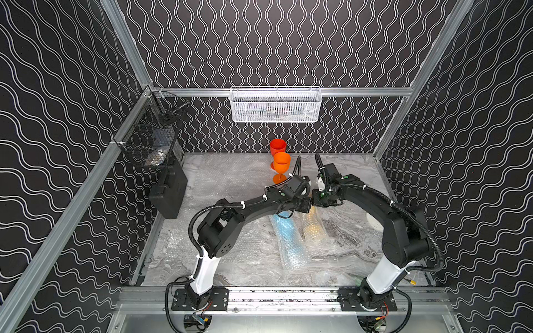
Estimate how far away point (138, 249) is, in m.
0.889
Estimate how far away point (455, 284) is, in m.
0.725
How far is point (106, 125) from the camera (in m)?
0.704
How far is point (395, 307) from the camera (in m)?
0.743
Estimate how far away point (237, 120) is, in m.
0.935
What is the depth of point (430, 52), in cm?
82.5
